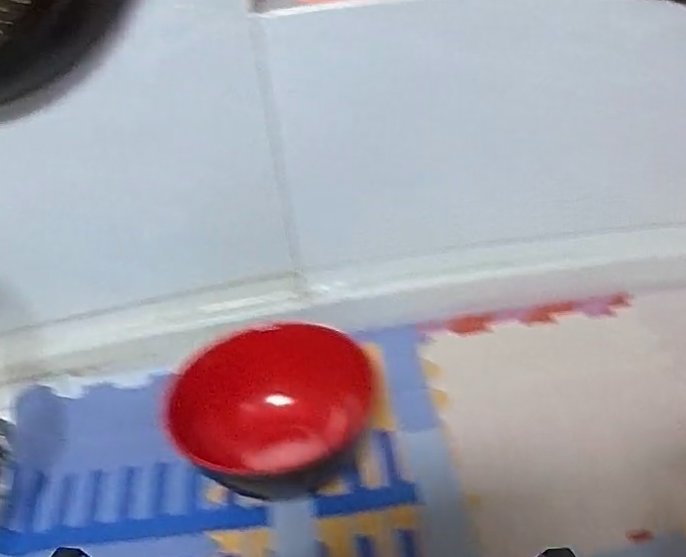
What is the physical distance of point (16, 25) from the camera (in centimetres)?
28.2

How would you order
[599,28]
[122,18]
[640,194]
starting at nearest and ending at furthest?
[122,18], [599,28], [640,194]

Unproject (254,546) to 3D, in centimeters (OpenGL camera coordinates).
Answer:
(-5.0, -14.9, -32.2)

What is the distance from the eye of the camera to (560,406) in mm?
386

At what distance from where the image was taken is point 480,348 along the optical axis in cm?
43.2

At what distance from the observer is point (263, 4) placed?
1.167 ft

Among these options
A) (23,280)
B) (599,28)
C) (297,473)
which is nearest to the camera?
(297,473)

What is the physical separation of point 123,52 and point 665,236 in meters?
0.420

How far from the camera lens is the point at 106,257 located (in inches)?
16.23

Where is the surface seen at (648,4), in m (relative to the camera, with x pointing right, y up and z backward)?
(0.208, 0.197, -0.363)

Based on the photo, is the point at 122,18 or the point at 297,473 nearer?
the point at 297,473

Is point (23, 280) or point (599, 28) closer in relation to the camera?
point (599, 28)

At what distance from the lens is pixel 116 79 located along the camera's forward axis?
349 millimetres

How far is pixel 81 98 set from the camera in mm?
350

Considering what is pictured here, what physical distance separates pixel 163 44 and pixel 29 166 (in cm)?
11.8

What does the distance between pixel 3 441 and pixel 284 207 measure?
9.73 inches

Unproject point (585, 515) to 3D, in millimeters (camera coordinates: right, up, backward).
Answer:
(140, -129, -315)

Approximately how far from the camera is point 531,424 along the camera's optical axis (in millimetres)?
377

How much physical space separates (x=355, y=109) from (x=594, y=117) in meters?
0.170

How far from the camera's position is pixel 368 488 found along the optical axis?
1.141ft

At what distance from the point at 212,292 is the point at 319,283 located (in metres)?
0.077

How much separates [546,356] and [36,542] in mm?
366

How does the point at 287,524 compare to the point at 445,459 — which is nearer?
the point at 287,524
